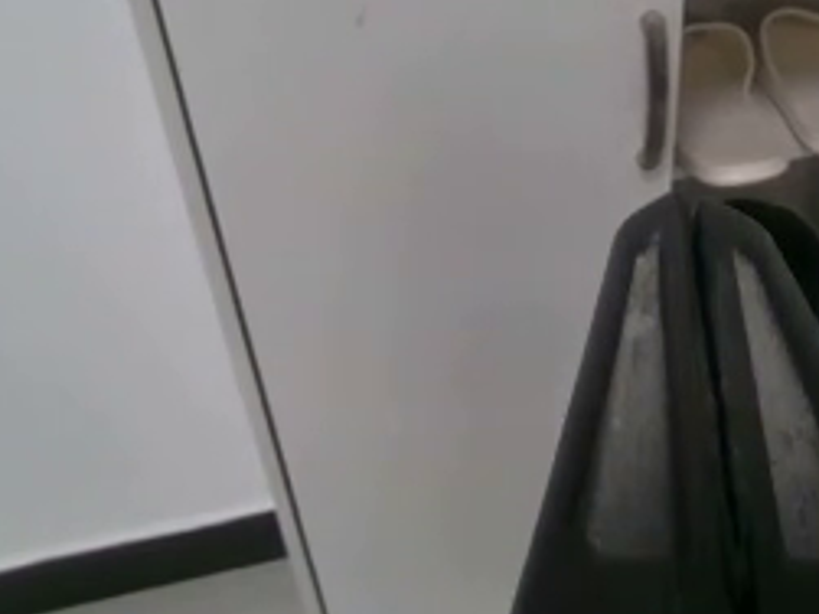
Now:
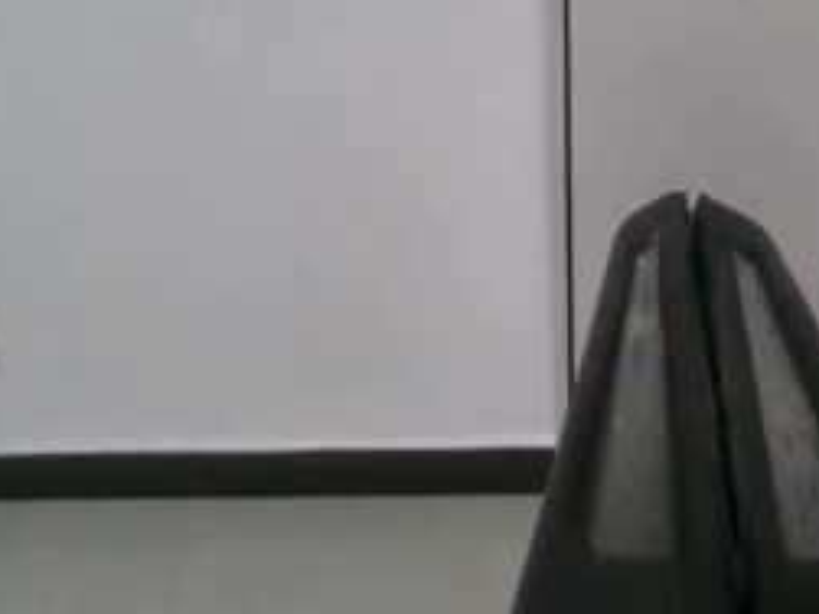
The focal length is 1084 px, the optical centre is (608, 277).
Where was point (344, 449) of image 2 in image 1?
[68, 555]
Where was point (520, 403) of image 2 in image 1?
[256, 467]
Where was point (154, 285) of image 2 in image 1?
out of view
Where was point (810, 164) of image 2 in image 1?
[474, 188]
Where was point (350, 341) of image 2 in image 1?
[49, 439]
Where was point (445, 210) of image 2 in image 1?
[126, 283]
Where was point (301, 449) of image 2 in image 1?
[18, 565]
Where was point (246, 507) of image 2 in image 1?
out of view
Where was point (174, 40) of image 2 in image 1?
out of view
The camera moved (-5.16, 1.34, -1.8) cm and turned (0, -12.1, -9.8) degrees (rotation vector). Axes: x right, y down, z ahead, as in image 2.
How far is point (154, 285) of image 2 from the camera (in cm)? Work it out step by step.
In image 1: out of view, so can't triangulate
Estimated depth ≈ 99.2 cm
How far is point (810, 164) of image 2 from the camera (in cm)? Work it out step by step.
In image 1: (474, 188)
Lens distortion: small
With the camera's turn undone = (474, 188) rotated by (0, 12.1, 9.8) degrees = (720, 186)
Parallax in x = 720 - 810 = -90 px
Pixels from centre = 720 - 608 = 112 px
Depth = (focal length * move right - pixels from centre * move ahead) / parallax = (1084 * (-5.16) - 112 * (-1.8)) / (-90) = (-5593.44 - (-201.6)) / (-90) = -5391.84 / (-90) = 59.9 cm
